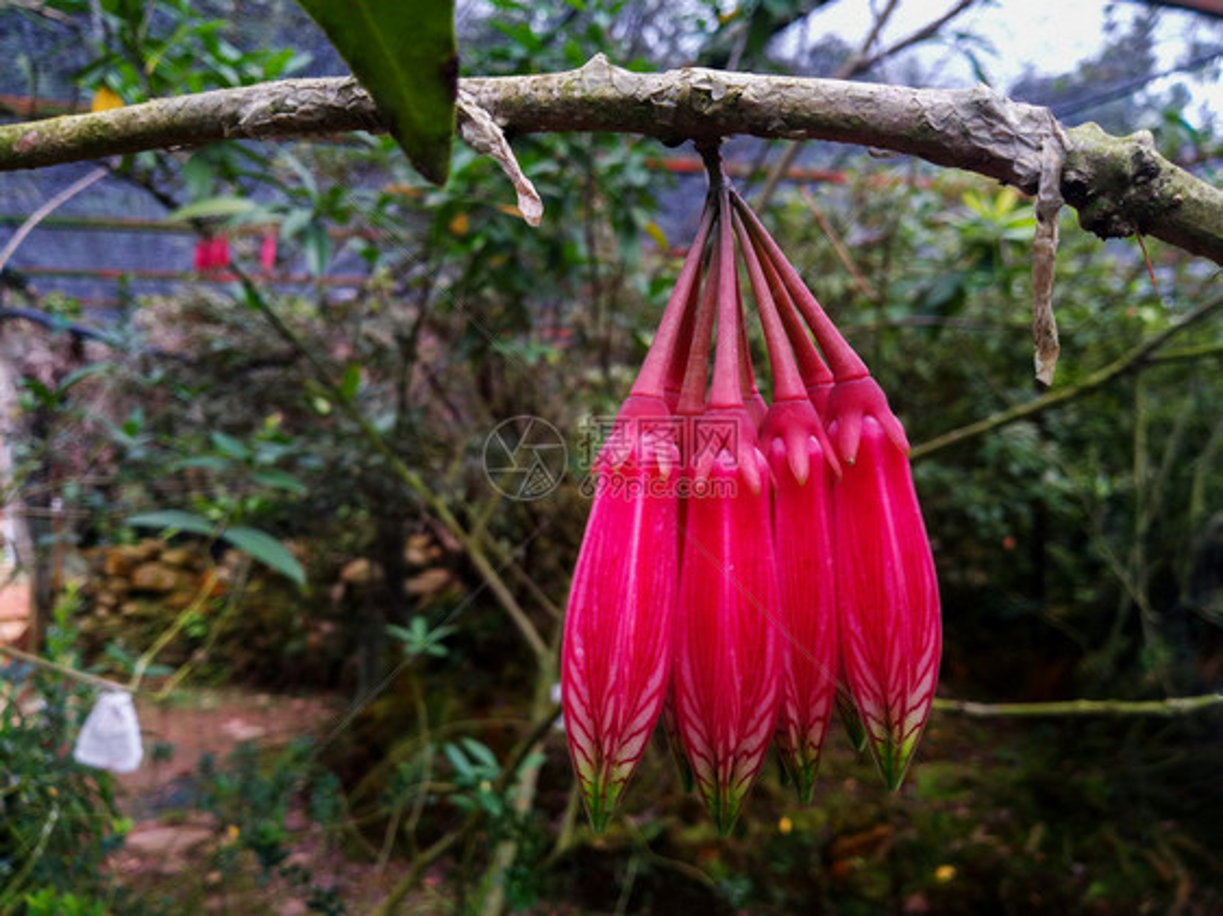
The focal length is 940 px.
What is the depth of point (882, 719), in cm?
13.4
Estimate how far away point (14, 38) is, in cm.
41.8
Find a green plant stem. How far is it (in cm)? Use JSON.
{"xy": [405, 475], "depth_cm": 32.6}
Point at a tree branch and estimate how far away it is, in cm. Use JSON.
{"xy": [1084, 708], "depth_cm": 30.4}
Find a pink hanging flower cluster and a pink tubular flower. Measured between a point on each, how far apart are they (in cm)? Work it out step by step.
Pink hanging flower cluster: pixel (745, 545), depth ≈ 13.2 cm
Pink tubular flower: pixel (727, 579), depth ≈ 13.1 cm
Offset in the image plane ≈ 0.5 cm
Depth offset = 13.2 − 13.1 = 0.1 cm
Straight-line distance = √(offset in the image plane² + depth offset²) = √(0.5² + 0.1²) = 0.5 cm
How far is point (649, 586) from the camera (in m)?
0.132
